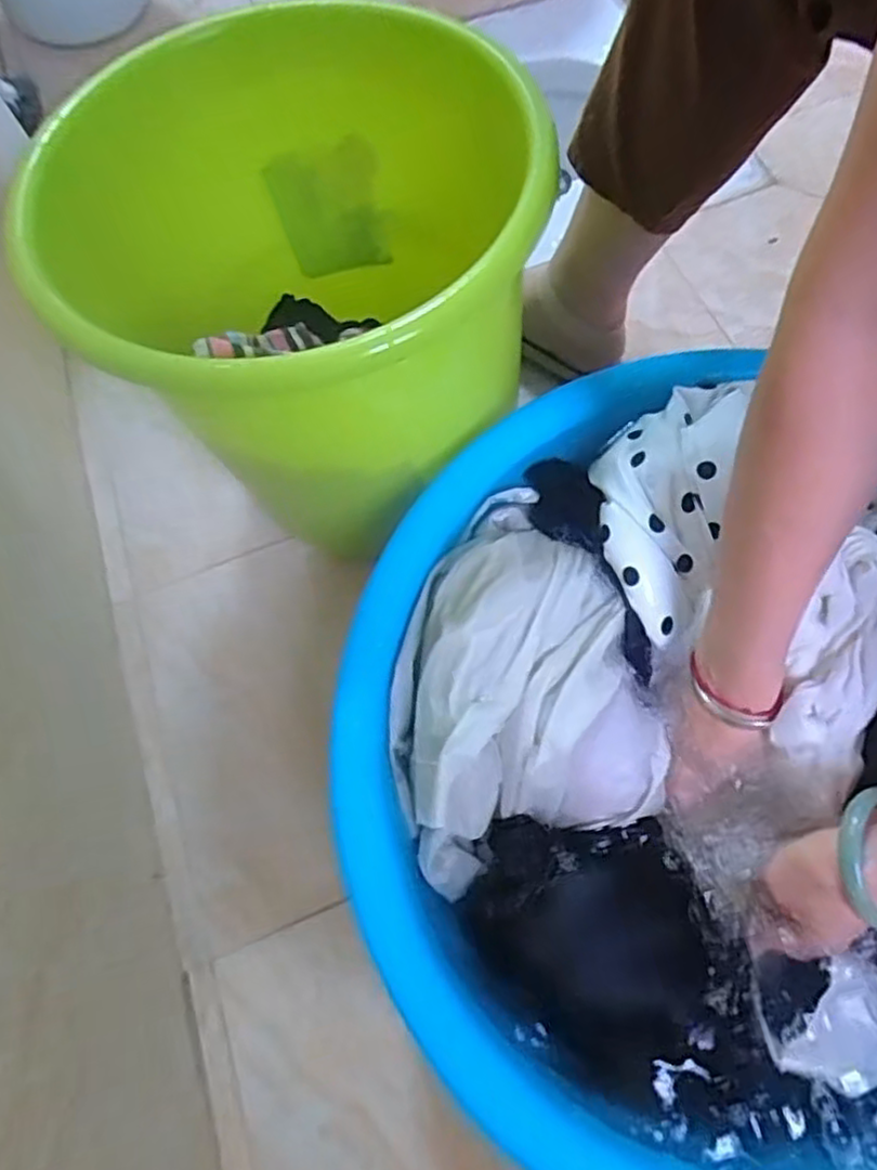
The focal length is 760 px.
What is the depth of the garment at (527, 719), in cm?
43.4
